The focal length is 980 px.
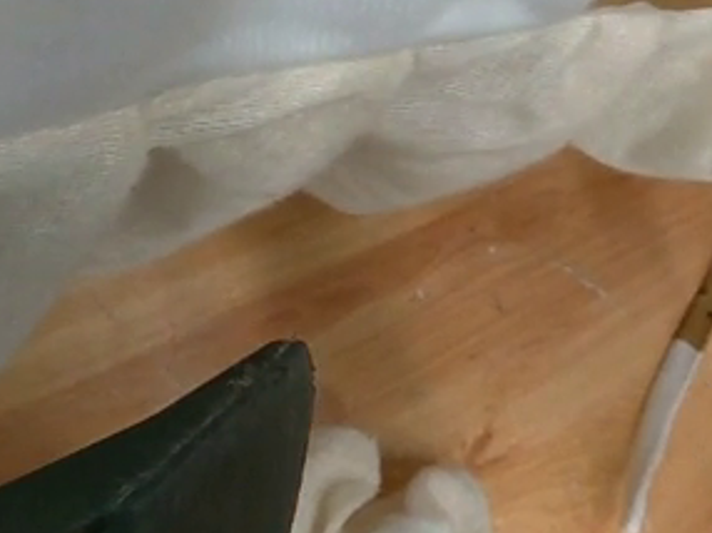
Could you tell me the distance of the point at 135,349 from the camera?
246 mm

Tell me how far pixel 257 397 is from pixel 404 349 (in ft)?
0.519

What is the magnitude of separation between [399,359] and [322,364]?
0.078 ft

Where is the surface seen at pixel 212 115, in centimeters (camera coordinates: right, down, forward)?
(-1.4, -1.5, 10.2)

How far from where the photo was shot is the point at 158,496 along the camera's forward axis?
0.093m

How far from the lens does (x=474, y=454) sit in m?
0.288

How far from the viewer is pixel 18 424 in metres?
0.233

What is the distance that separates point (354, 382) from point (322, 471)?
4.3 cm

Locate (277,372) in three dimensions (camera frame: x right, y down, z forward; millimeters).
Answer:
(-10, 14, 134)

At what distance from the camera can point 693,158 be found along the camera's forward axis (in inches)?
6.79

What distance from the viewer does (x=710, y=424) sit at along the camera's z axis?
0.334m

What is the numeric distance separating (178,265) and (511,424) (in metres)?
0.111

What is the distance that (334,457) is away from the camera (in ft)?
0.776

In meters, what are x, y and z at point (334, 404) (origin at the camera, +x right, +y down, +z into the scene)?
(-0.005, 0.037, 0.269)

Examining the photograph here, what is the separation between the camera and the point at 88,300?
24.2cm

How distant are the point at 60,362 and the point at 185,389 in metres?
0.030

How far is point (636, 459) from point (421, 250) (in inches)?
4.13

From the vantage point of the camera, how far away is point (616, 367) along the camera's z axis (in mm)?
316
